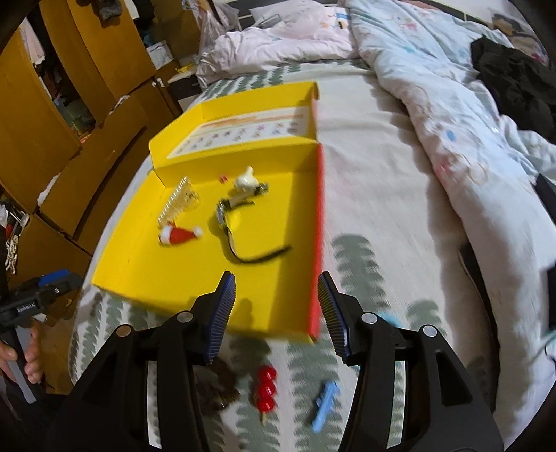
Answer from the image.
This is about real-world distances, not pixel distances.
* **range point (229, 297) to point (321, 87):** 62.1 centimeters
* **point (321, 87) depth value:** 52.1 centimeters
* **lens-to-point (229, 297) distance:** 10.3 centimeters
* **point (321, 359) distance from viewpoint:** 17.8 centimeters
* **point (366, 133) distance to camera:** 35.4 centimeters
